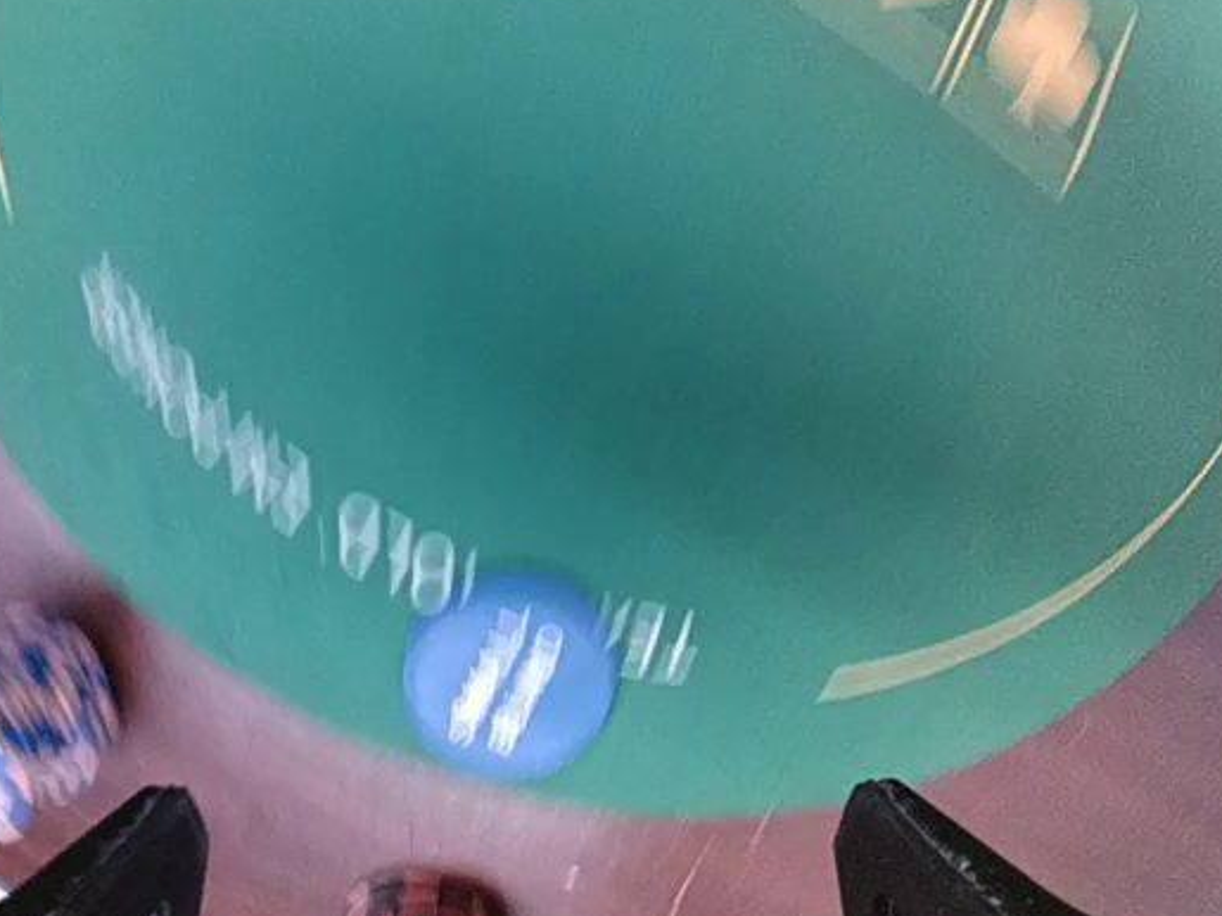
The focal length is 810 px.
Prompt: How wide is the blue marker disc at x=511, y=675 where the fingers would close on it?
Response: About 4.7 cm.

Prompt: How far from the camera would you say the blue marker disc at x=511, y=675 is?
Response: About 16.8 cm.

